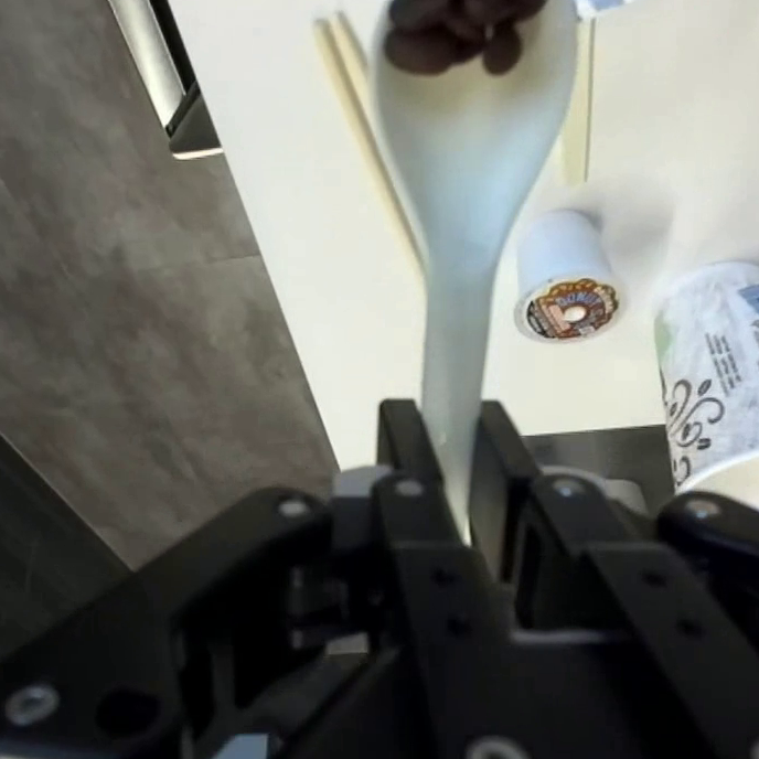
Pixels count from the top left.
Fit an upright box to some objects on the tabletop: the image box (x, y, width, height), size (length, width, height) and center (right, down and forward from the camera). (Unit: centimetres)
coffee pod: [515, 211, 107, 131], [4.4, 3.4, 4.8], [8.2, -5.1, 37.9] cm

